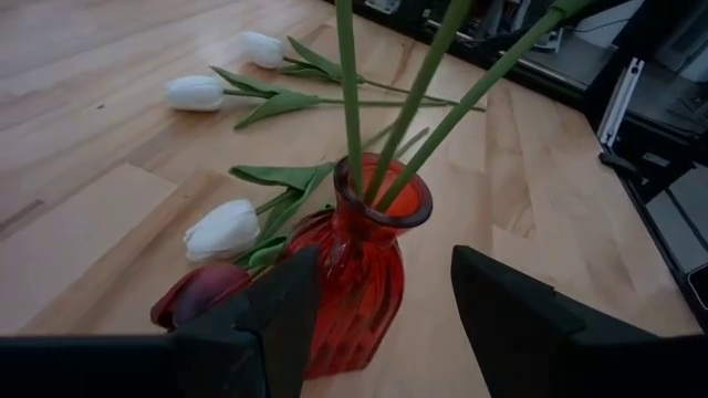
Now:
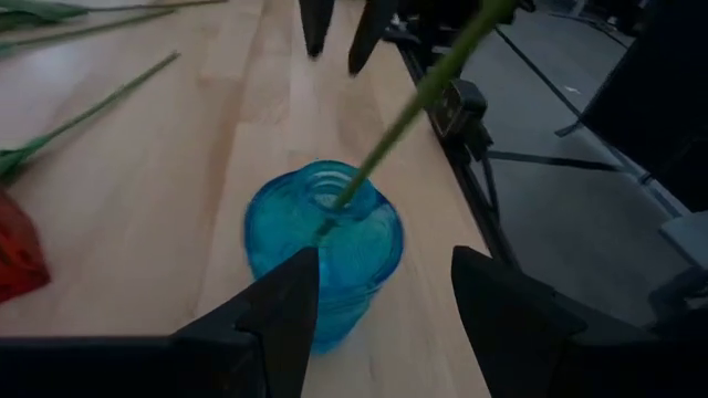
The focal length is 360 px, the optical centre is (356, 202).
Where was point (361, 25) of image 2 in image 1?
moved
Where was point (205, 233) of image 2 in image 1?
hidden
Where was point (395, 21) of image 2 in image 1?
[606, 142]
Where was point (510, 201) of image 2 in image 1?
hidden
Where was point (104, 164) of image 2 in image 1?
hidden
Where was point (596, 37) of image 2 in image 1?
out of view
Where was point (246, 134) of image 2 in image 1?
[502, 239]
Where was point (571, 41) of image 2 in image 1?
out of view
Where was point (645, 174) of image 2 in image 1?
out of view
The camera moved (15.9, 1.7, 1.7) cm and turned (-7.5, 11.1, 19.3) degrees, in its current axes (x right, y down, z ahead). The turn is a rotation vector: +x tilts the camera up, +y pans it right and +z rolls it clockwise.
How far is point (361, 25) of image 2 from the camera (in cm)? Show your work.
Same point in image 1: it moved, so can't triangulate
Estimated depth ≈ 17.0 cm
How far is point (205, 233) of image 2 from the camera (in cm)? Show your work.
Same point in image 1: hidden, so can't triangulate
Estimated depth ≈ 23.4 cm
